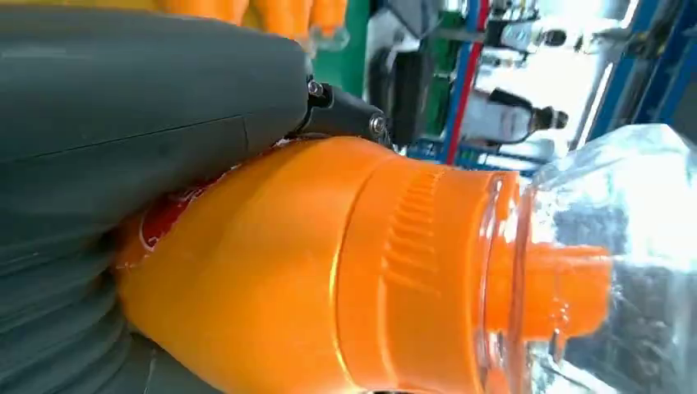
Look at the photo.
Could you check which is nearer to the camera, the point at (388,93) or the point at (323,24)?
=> point at (323,24)
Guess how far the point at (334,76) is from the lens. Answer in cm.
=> 62.7
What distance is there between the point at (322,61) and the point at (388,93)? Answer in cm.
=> 25.7
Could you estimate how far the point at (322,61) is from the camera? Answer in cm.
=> 57.1
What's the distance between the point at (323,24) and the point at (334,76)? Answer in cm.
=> 17.1
